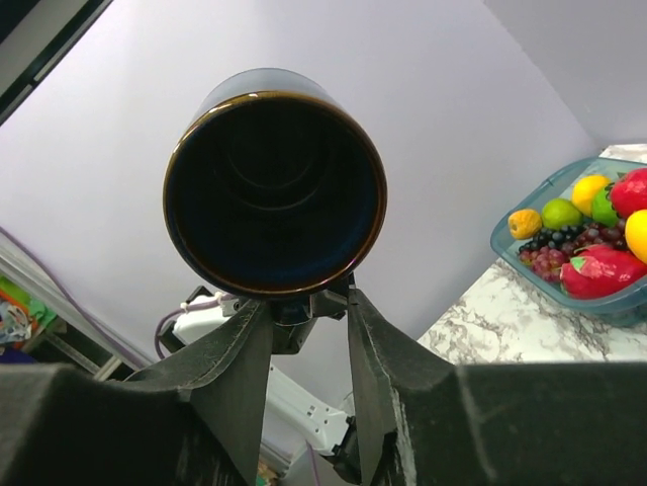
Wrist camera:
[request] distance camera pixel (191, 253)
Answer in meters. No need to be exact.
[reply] 0.12 m from the camera.
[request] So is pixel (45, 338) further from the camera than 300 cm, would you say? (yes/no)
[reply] No.
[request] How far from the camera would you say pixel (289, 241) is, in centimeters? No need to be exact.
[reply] Somewhere near 15 cm.
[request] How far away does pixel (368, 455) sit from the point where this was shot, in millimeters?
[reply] Pixel (368, 455) sits about 86 mm away.
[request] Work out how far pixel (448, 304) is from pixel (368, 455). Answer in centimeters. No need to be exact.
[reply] Best guess: 89 cm.
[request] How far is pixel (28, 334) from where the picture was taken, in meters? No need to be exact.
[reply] Roughly 2.09 m.
